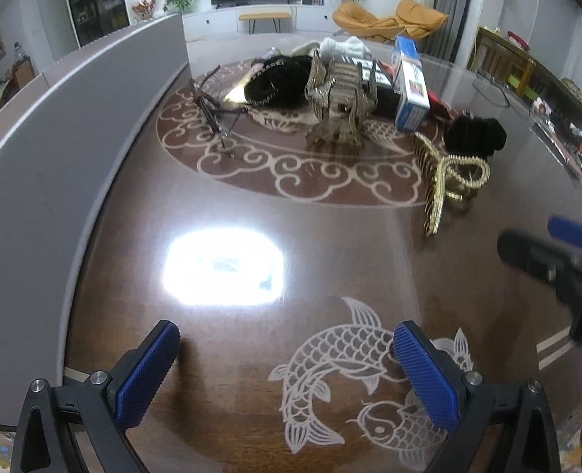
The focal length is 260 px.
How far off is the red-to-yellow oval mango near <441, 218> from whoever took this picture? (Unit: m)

Not found.

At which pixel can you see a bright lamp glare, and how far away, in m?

<223, 267>, 0.132 m

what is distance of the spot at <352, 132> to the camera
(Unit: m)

0.177 m.

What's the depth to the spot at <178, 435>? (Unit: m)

0.083 m.

